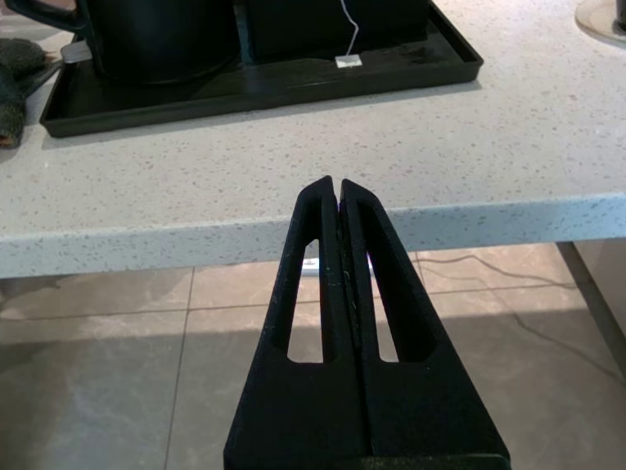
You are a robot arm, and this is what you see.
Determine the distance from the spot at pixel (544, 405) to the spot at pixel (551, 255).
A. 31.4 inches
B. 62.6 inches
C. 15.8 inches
C
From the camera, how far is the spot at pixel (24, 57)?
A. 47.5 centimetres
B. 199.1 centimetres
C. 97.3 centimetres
A
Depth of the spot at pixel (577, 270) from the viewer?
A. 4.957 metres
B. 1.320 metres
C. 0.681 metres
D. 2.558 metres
B
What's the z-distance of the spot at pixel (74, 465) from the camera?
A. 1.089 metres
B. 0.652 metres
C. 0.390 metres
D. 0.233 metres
A
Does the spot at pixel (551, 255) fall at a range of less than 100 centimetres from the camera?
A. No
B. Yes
A
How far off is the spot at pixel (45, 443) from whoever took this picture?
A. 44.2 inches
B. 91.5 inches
A
